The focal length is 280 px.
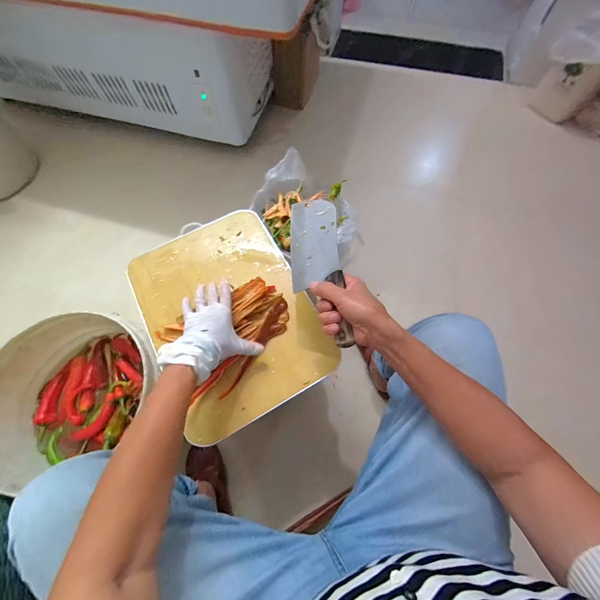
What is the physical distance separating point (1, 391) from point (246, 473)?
0.550 metres

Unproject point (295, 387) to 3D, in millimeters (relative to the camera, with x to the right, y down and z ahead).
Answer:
(-8, 149, 474)

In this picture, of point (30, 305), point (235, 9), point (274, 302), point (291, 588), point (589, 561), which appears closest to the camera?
point (589, 561)

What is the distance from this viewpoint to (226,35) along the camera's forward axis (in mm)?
841

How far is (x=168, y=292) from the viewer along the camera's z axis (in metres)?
0.539

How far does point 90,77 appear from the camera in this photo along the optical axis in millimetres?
1019

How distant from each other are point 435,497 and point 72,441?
26.65 inches

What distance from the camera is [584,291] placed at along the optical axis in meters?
1.103

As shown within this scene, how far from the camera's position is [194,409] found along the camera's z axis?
17.82 inches

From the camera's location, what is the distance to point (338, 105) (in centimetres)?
148.3

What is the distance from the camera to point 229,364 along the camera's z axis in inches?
19.13

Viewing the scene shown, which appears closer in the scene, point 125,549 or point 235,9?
point 125,549

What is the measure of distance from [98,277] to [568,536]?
1208 mm

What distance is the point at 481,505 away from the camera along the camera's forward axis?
1.112ft

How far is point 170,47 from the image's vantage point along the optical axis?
85.8cm

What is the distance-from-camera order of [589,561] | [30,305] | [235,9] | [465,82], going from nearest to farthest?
[589,561] → [30,305] → [465,82] → [235,9]

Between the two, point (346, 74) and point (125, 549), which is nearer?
point (125, 549)

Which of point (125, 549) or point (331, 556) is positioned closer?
point (125, 549)

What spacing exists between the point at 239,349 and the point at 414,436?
0.280 m

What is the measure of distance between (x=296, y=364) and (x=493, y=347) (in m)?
0.300

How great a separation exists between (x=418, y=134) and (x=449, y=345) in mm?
1731

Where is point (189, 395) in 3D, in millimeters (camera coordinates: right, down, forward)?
(-132, 114, 332)

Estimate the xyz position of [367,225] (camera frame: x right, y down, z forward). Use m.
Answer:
(0.397, -0.435, 1.627)
